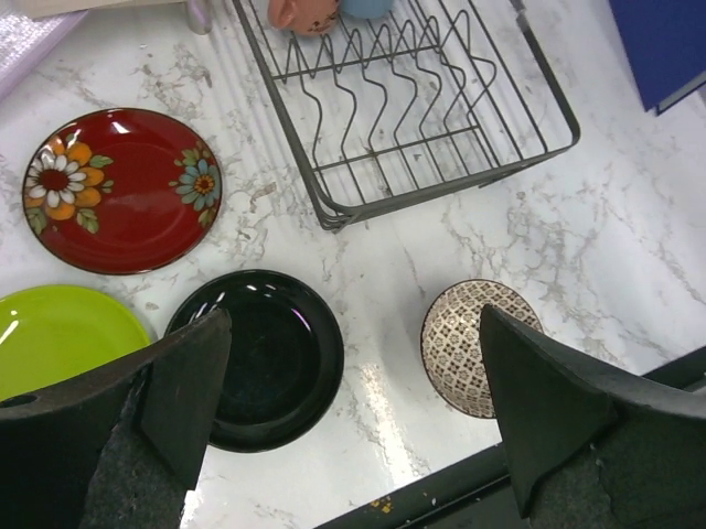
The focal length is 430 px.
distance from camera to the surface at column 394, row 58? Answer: Around 50.2 centimetres
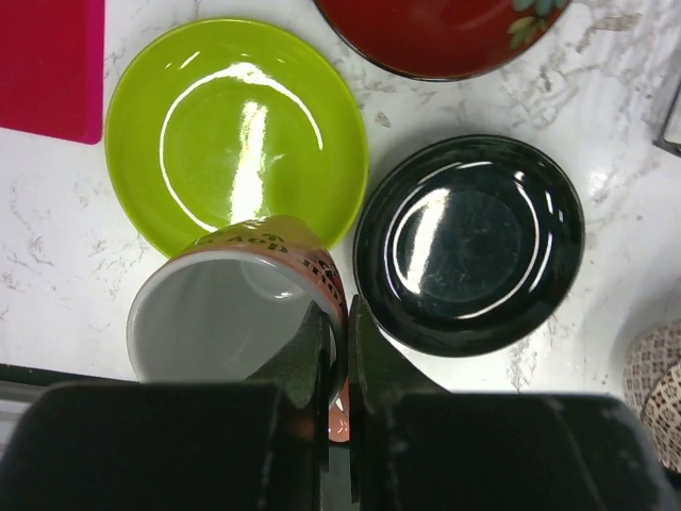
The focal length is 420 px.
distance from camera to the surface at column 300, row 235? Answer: Around 15.2 centimetres
